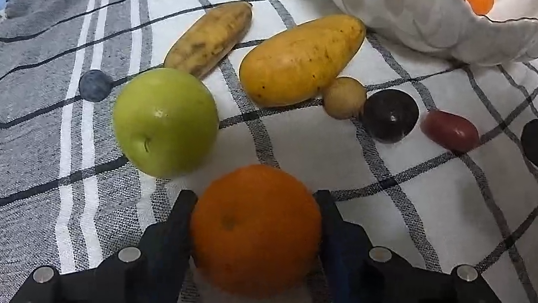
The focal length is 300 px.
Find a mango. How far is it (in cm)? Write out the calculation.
Position in the image: (301, 58)
Edges: (291, 28), (320, 94)
Span in pixels = sqrt((320 - 291)^2 + (94 - 28)^2) = 72 px
Actual span ≈ 3.6 cm
Distance = focal length * actual span / span in pixels = 300 * 3.6 / 72 = 15.0 cm
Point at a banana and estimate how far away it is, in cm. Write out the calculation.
Position in the image: (209, 38)
Edges: (194, 22), (227, 54)
Span in pixels = sqrt((227 - 194)^2 + (54 - 22)^2) = 46 px
Actual span ≈ 2.9 cm
Distance = focal length * actual span / span in pixels = 300 * 2.9 / 46 = 18.9 cm
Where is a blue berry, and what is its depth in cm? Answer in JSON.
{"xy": [93, 84], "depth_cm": 17.2}
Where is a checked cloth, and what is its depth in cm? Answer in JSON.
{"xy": [26, 169], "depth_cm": 14.4}
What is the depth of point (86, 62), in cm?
20.4
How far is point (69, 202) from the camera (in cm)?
13.3
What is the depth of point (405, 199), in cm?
13.0
